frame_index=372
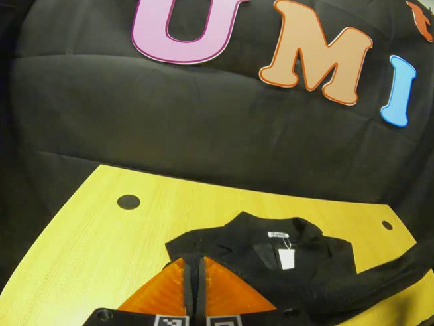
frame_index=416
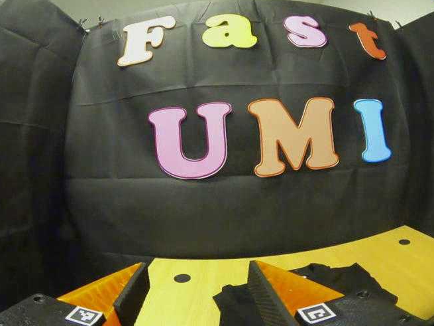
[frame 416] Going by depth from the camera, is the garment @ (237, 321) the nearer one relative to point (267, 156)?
yes
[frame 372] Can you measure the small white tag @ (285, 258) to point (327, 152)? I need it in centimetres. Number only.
39.2
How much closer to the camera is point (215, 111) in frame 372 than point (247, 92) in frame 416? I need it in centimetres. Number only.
19.0
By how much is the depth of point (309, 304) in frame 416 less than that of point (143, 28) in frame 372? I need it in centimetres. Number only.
34.0
